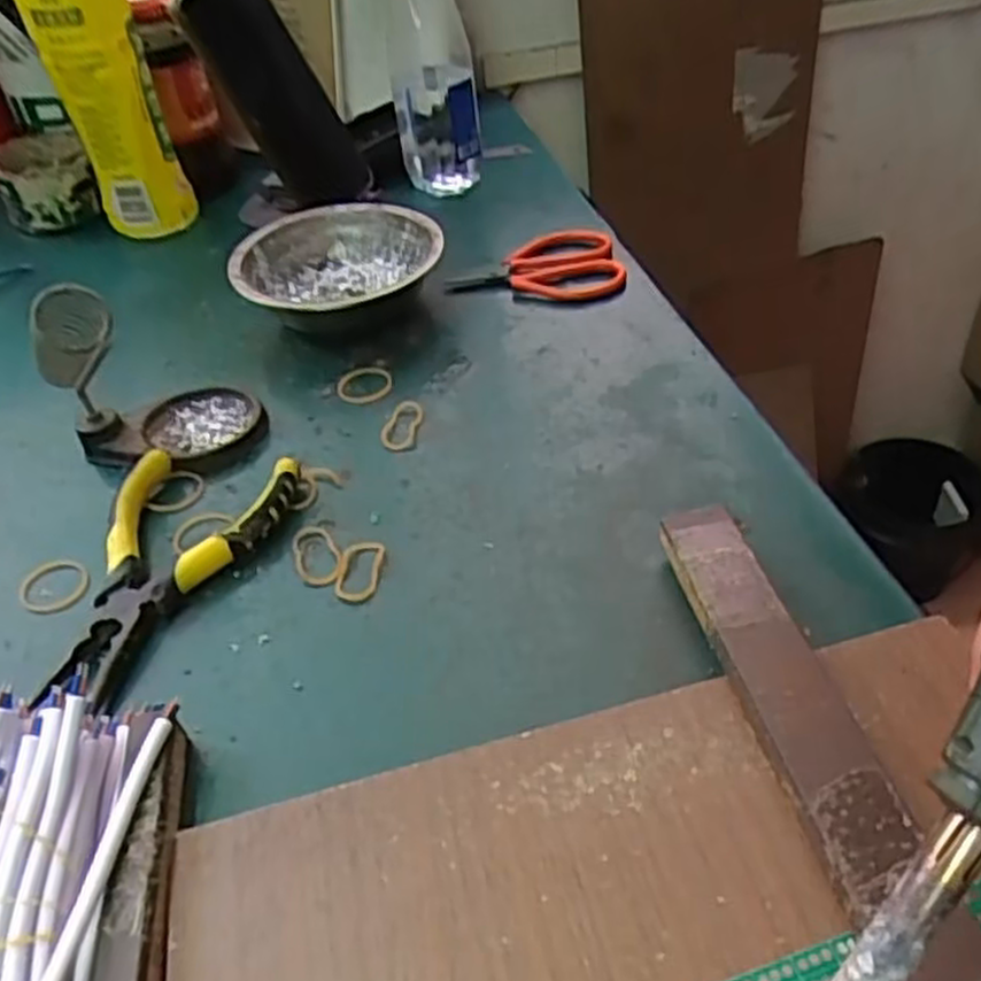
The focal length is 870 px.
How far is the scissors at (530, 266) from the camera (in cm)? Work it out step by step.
Edges: (445, 285), (626, 283)
Actual size across the line of sight ≈ 12.0 cm
Size in pixels = √((626 − 445)² + (285 − 283)²) = 181 px
Distance from the camera = focal length × actual size ÷ size in pixels = 870 × 12.0 ÷ 181 = 57.7 cm
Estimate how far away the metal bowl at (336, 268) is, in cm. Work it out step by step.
Edges: (227, 281), (444, 237)
Actual size across the line of sight ≈ 14.1 cm
Size in pixels = √((444 − 227)² + (281 − 237)²) = 221 px
Distance from the camera = focal length × actual size ÷ size in pixels = 870 × 14.1 ÷ 221 = 55.5 cm
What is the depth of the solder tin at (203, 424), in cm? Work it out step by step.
Edges: (142, 439), (262, 407)
Actual size across the line of sight ≈ 6.9 cm
Size in pixels = √((262 − 142)² + (439 − 407)²) = 124 px
Distance from the camera = focal length × actual size ÷ size in pixels = 870 × 6.9 ÷ 124 = 48.4 cm
